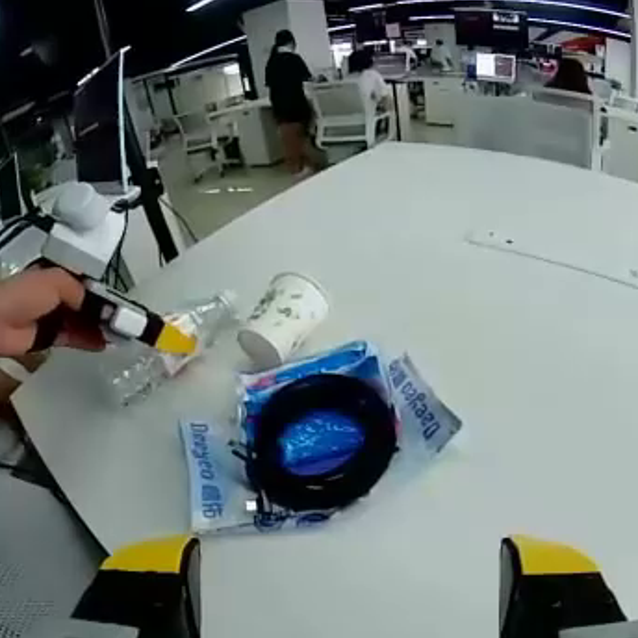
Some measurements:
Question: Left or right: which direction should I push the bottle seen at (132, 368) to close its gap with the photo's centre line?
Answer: right

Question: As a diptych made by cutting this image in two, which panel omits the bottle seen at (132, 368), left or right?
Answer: right

